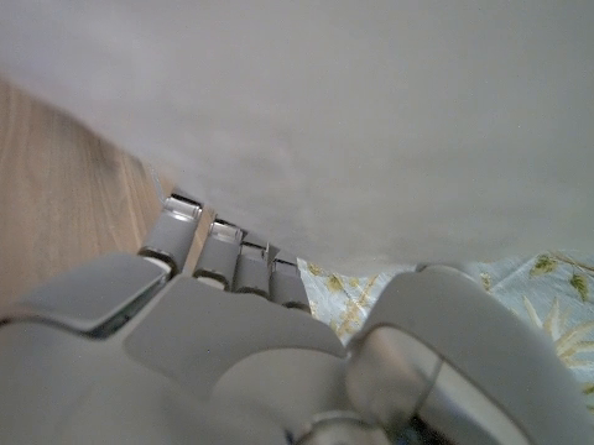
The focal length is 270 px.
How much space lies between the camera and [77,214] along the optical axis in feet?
0.443

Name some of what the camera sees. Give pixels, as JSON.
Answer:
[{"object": "roll", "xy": [370, 111]}]

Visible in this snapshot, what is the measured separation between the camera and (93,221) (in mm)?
144

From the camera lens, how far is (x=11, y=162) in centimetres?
11.4

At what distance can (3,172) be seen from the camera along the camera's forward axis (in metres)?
0.106

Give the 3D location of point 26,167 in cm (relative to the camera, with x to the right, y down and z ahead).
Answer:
(-12.8, -2.4, 12.1)

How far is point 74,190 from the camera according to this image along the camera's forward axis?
14.5cm

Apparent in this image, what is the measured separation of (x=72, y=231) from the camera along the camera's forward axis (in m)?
0.124

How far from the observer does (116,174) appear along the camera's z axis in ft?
0.681

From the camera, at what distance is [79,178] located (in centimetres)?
15.6
